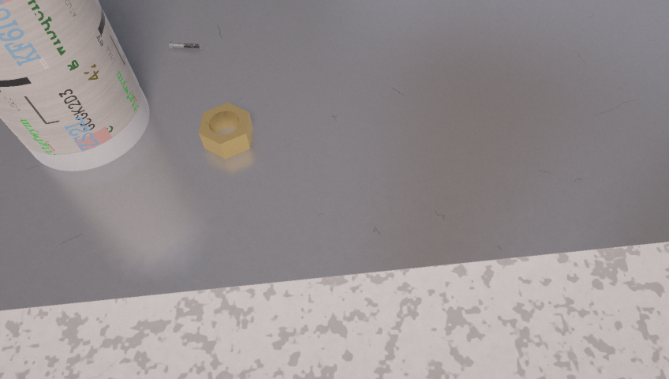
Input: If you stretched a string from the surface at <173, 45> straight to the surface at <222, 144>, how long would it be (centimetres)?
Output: 10.0 centimetres
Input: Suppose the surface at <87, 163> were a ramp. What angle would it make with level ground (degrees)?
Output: 90°
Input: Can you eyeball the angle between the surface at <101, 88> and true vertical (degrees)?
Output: 0°
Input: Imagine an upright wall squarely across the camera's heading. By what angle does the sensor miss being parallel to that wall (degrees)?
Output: 57°
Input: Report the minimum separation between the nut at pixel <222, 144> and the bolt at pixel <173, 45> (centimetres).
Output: 6.4 centimetres
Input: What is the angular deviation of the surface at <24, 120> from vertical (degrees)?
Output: 0°
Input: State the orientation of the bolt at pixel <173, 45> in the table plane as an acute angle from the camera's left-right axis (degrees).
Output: 4°
